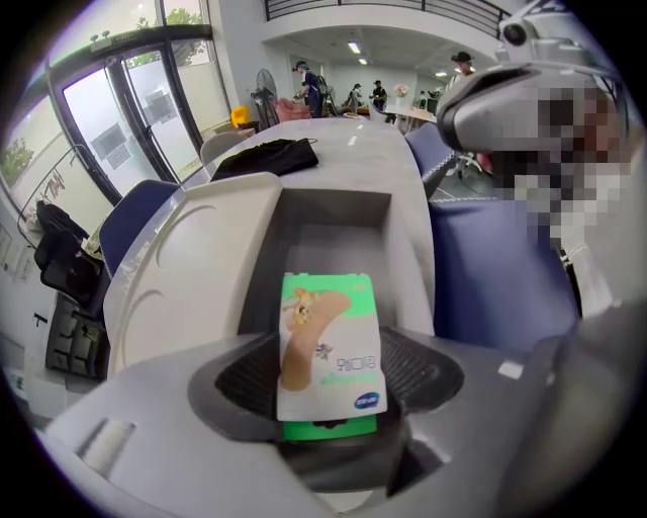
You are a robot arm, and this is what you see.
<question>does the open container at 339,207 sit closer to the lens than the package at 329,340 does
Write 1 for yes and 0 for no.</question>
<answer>0</answer>
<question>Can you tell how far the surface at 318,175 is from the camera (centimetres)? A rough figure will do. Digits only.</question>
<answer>28</answer>
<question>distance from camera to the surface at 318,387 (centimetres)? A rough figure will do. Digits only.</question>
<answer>8</answer>
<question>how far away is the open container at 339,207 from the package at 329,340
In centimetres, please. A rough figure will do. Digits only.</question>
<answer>14</answer>
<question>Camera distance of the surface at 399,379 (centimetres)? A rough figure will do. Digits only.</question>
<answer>6</answer>
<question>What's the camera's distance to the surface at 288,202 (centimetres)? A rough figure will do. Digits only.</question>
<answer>16</answer>
